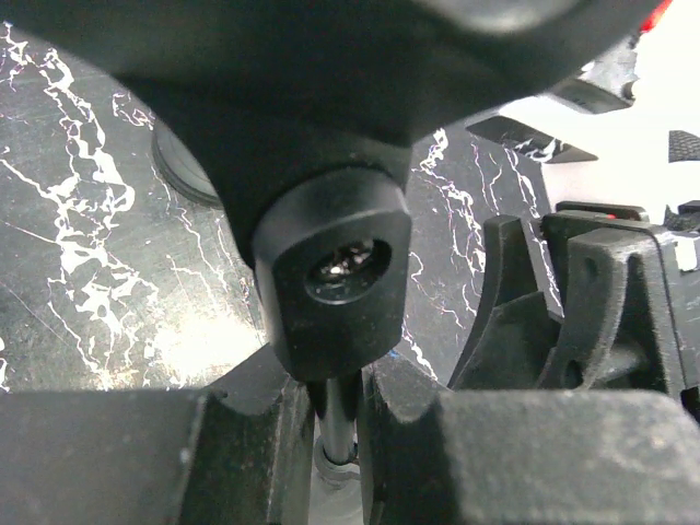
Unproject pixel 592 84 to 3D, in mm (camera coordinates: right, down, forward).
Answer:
(75, -55, 127)

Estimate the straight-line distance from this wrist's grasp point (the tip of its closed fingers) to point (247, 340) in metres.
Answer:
0.19

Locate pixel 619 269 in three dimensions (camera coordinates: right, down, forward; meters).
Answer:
(0.076, 0.001, 0.115)

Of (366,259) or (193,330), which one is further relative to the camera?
(193,330)

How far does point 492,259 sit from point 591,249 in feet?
0.23

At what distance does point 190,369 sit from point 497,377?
0.21m

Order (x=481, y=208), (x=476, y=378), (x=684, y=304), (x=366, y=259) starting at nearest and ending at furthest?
(x=366, y=259) → (x=684, y=304) → (x=476, y=378) → (x=481, y=208)

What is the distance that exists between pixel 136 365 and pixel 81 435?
0.29m

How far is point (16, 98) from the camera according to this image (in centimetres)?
30.3

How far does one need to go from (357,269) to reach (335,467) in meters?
0.08

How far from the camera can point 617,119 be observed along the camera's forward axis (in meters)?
0.14

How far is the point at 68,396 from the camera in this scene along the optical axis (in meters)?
0.03

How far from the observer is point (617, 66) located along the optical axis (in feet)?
0.42

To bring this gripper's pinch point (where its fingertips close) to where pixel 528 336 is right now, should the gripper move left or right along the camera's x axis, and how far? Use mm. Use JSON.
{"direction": "right", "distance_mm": 78}

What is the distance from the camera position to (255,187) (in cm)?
5.4

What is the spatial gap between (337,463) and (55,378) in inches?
9.39

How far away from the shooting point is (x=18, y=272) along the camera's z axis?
277 mm

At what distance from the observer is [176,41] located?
1.48 inches

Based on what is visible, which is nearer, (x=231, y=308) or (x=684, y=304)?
(x=684, y=304)

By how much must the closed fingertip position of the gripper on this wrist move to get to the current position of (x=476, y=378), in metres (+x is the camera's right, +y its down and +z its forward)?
(0.061, 0.032, 0.039)

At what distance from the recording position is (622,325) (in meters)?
0.13

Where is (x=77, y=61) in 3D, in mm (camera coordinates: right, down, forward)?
(-206, -159, 328)

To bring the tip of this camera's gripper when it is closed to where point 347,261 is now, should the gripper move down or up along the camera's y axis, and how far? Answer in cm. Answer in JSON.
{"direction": "up", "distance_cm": 1.9}

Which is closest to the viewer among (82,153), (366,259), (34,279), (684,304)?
(366,259)

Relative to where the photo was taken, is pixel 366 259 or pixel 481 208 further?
pixel 481 208

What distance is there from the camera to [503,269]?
185mm
